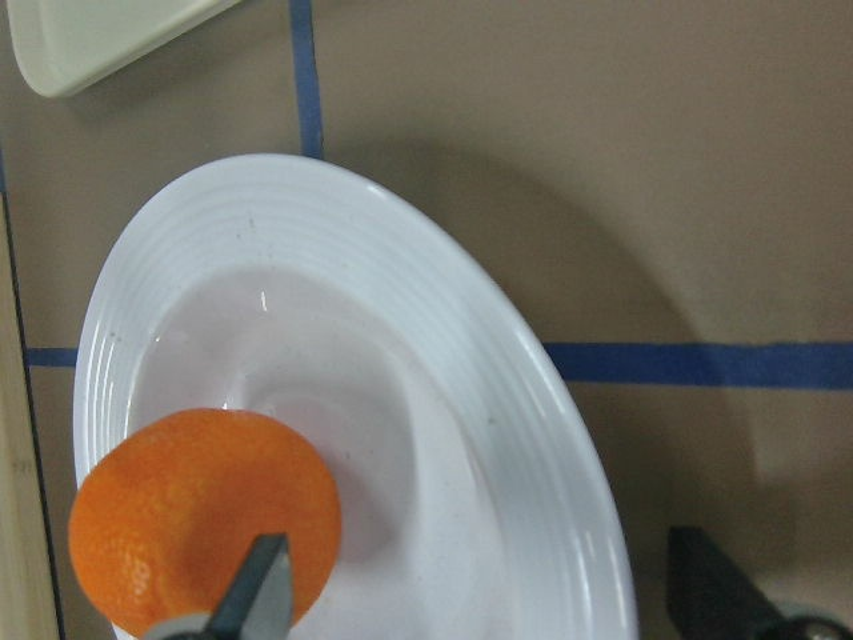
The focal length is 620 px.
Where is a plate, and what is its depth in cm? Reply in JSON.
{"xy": [276, 287], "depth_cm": 18.3}
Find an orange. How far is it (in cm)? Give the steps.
Position in the image: (169, 512)
Opposite edges: (69, 532), (339, 506)
Apparent size = √((339 − 69)² + (532 − 506)²) = 271 px
Actual size ≈ 7.4 cm
Distance from the camera = focal length × actual size ÷ apparent size = 620 × 7.4 ÷ 271 = 16.9 cm
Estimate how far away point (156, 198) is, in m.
0.19
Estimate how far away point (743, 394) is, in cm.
13.5
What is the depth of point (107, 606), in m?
0.16
